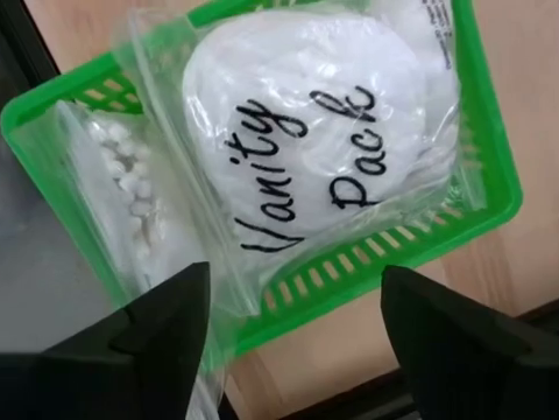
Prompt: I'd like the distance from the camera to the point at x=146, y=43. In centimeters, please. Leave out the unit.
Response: 10.7

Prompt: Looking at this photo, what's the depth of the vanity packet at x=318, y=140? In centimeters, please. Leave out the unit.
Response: 9.9

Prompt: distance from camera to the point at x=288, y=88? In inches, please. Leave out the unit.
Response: 3.8

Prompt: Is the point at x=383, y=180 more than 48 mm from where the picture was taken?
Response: yes

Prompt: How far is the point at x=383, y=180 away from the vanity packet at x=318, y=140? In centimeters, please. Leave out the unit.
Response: 2.1

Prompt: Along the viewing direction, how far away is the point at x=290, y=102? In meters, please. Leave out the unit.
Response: 0.096

